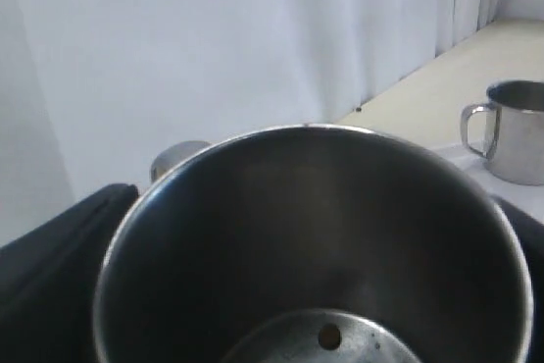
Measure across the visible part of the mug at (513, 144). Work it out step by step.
True span ≈ 10.9 cm
Edge pixels: (506, 180), (526, 81)
Span in pixels = √((526 − 506)² + (180 − 81)²) = 101 px
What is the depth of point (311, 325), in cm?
12.6
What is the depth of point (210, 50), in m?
0.444
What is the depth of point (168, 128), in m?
0.423
